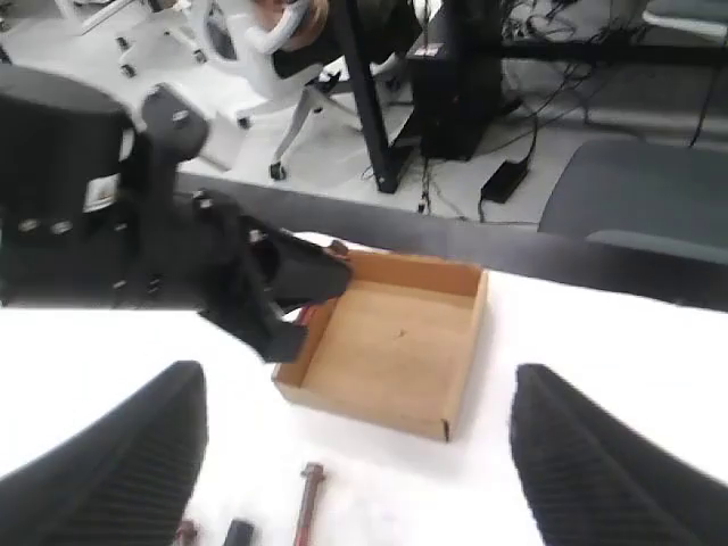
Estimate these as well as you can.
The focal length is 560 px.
Of the box near x=364, y=410 and the surface at x=559, y=85, nearest the camera position is the box near x=364, y=410.
Of the surface at x=59, y=367 and the surface at x=659, y=34, the one with the larger depth is the surface at x=659, y=34.
The image puts the surface at x=331, y=115 at a depth of 7.1 ft.
Of the surface at x=263, y=145 and the surface at x=656, y=493, the lower depth value goes to the surface at x=656, y=493.
The distance between the lens and the surface at x=430, y=204 is 5.6 ft.
The box near x=364, y=410 and the surface at x=559, y=85 sit about 6.0 ft from each other.
